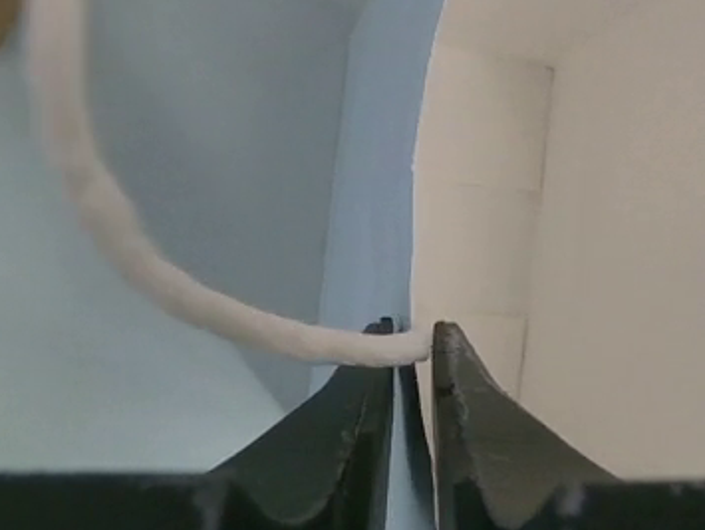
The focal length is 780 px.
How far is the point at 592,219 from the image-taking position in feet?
1.10

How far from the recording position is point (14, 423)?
37.5 cm

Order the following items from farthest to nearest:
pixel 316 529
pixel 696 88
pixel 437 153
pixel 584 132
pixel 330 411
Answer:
pixel 437 153, pixel 584 132, pixel 696 88, pixel 330 411, pixel 316 529

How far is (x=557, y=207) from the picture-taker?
1.209 ft

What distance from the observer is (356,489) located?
3.24 inches

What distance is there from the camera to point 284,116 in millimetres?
395

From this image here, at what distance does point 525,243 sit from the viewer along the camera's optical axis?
1.271ft

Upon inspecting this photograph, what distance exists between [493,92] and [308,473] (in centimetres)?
33.2

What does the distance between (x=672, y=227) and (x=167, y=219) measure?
0.768ft

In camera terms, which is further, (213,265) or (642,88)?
(213,265)

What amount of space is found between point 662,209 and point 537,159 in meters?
0.11

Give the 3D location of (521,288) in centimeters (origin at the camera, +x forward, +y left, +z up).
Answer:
(38.7, -8.5, -1.2)

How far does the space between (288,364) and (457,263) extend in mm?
99

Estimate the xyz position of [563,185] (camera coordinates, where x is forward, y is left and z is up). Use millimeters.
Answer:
(366, -101, 38)

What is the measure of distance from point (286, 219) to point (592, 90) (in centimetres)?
16.1

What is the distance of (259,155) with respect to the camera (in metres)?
0.39

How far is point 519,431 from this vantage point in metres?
0.09

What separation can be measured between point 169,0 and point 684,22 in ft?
0.80

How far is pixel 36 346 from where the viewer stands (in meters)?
0.38

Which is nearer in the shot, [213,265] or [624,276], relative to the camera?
[624,276]

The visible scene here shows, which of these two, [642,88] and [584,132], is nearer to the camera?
[642,88]

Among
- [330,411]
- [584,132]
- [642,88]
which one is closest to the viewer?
[330,411]

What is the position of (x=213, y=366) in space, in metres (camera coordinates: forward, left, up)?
(0.389, 0.067, -0.049)
